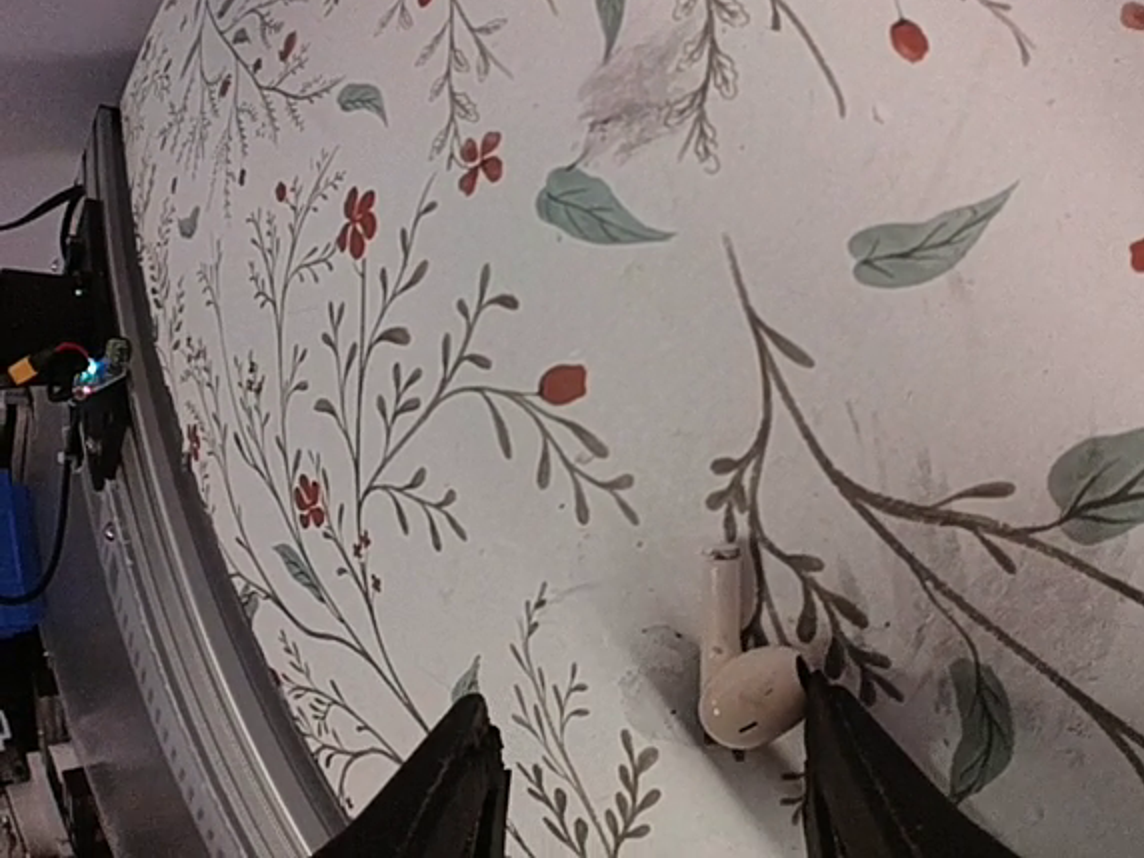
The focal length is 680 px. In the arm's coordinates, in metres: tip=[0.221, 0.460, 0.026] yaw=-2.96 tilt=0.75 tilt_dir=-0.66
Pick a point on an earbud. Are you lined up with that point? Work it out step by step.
Earbud: at (753, 693)
Going straight down, the gripper lands at: (701, 691)
Offset right in the picture ≈ 0.013 m
Offset up in the picture ≈ 0.004 m
Picture right, in the arm's axes = (cos(yaw), sin(yaw)) = (cos(-2.96), sin(-2.96)) = (-0.984, -0.181)
Picture up, in the arm's axes = (-sin(yaw), cos(yaw)) = (0.181, -0.984)
Move = offset right × picture right + offset up × picture up = 0.013 × (-0.984, -0.181) + 0.004 × (0.181, -0.984) = (-0.012, -0.006) m
New position = tip + move = (0.221, 0.460) + (-0.012, -0.006) = (0.209, 0.454) m
Length of the move = √((-0.012)² + (-0.006)²) = 0.013 m
Lined up (within 0.02 m)? 0.013 < 0.02, so yes
